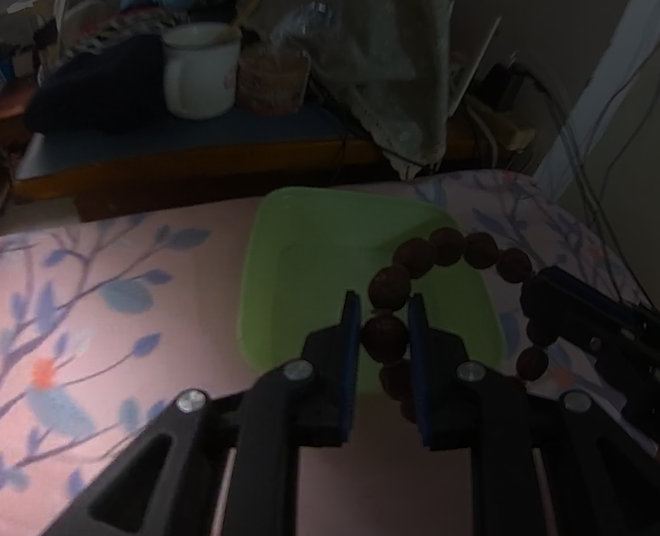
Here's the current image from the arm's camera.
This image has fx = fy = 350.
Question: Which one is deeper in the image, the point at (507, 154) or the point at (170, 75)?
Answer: The point at (507, 154).

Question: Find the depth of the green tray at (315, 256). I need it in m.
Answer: Approx. 0.300 m.

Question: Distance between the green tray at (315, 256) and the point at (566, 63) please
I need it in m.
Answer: Approx. 0.430 m.

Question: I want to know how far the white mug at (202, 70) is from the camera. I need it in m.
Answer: Approx. 0.282 m.

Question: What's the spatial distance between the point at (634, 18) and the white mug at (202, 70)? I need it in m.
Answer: Approx. 0.548 m.

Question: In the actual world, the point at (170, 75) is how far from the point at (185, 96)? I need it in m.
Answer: Approx. 0.038 m.

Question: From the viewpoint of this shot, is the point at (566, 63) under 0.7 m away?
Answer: Yes.

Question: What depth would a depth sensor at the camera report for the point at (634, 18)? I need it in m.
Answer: Approx. 0.232 m.

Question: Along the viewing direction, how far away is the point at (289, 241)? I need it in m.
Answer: Approx. 0.300 m.

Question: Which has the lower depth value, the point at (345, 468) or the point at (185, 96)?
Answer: The point at (345, 468).

